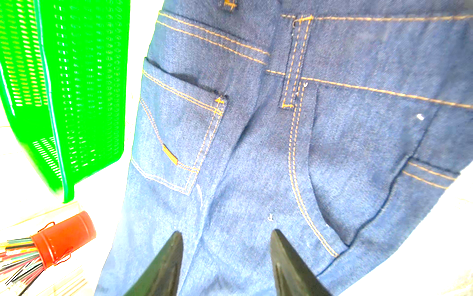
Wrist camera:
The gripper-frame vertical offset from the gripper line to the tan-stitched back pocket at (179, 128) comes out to 2.0 centimeters up.
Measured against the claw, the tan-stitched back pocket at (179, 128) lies left.
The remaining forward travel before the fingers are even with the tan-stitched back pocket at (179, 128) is 11.1 centimeters.
